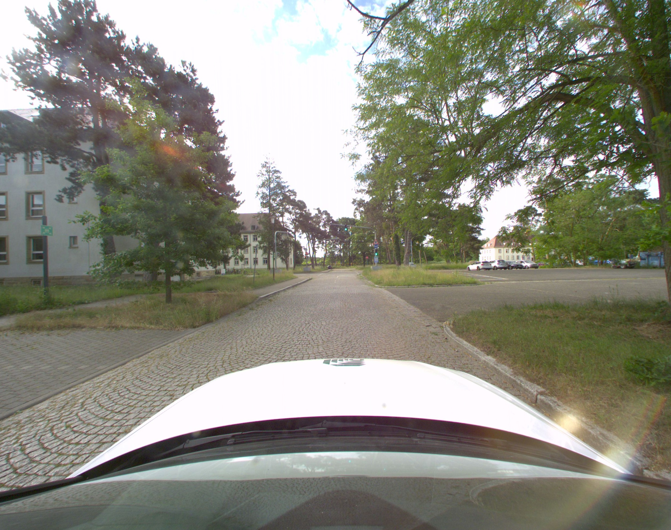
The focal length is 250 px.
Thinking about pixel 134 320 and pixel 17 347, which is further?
pixel 134 320

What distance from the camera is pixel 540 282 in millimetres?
16347

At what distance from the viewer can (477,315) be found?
19.9 feet

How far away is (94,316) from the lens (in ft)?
24.6

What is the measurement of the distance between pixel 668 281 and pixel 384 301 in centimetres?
722

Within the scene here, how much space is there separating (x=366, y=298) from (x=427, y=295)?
2.84 metres

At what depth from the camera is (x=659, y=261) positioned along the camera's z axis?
13.7ft

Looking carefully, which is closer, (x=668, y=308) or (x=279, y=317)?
(x=668, y=308)

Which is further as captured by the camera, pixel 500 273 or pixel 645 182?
pixel 500 273

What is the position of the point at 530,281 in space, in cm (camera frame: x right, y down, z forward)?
(1271, 121, 1674)

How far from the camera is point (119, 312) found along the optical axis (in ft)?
26.7

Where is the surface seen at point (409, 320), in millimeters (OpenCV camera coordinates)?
(1917, 1553, 6977)

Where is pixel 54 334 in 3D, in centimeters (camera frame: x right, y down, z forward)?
(-706, 173, 621)

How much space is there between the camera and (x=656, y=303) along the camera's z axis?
4.68 m

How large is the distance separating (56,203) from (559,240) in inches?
1222

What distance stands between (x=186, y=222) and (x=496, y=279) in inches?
803

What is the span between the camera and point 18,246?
1977 cm

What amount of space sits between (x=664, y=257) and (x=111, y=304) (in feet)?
50.0

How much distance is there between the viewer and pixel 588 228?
31.0m

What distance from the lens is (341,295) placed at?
40.2ft

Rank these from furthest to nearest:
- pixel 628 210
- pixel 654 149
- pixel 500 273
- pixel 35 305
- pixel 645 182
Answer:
pixel 500 273 > pixel 35 305 > pixel 645 182 > pixel 654 149 > pixel 628 210

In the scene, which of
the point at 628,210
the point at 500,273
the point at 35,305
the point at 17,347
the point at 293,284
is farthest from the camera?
the point at 500,273

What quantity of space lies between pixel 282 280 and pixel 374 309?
52.0ft
